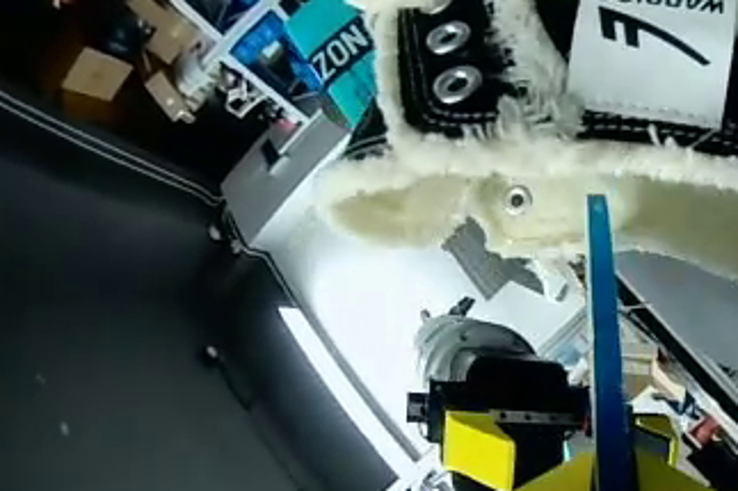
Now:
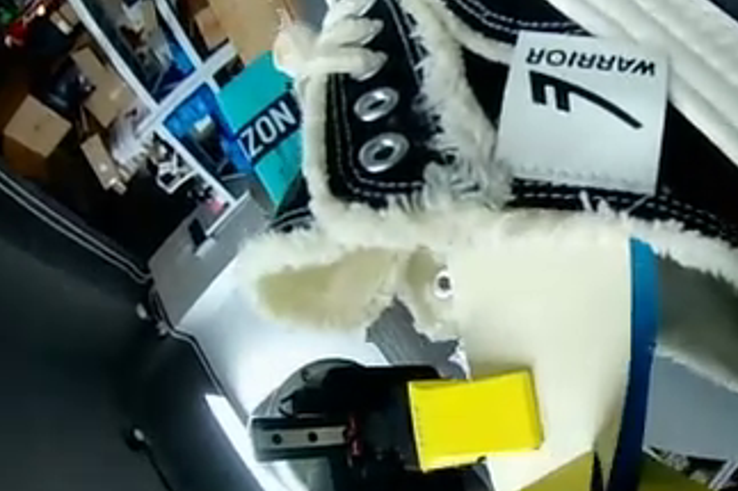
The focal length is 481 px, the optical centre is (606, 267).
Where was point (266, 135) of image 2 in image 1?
[338, 59]
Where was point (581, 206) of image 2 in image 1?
[649, 139]
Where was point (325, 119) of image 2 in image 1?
[397, 53]
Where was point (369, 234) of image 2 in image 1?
[444, 162]
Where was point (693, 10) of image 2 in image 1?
out of view
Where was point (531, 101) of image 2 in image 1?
[600, 36]
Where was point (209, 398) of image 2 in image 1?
[282, 310]
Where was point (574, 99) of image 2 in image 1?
[643, 35]
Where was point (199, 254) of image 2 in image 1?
[273, 173]
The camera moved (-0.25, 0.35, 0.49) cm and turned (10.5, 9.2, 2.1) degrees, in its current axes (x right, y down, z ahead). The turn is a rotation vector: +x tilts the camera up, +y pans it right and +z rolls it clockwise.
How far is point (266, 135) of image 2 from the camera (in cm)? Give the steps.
In image 1: (338, 59)
Lens distortion: too large to triangulate
Depth: about 39.6 cm
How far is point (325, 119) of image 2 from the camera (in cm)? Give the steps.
In image 1: (397, 53)
Lens distortion: too large to triangulate
Depth: about 9.8 cm
